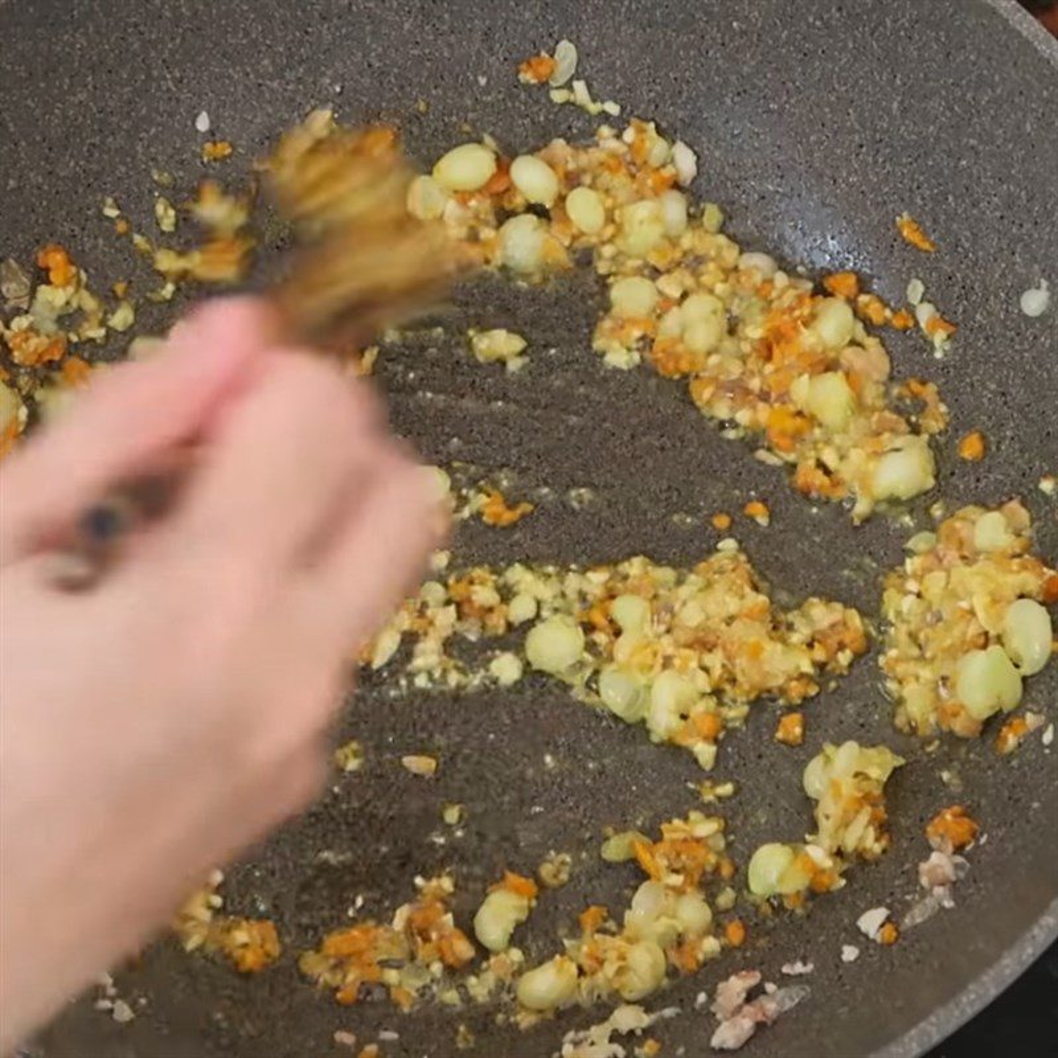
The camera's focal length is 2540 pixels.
range to the fried aromatics pile located at (702, 306) (centimeters):
55.6
physical length of the fried aromatics pile located at (702, 306) (centimeters):
12.5
